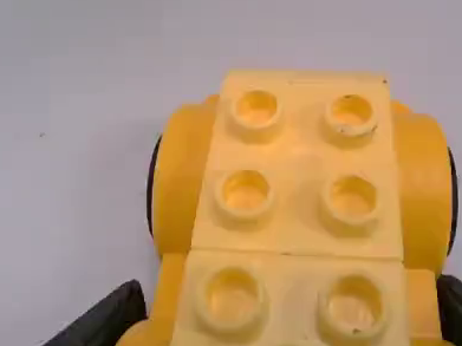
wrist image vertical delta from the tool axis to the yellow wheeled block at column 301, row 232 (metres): up by 0.029
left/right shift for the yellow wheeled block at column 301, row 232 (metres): right by 0.002
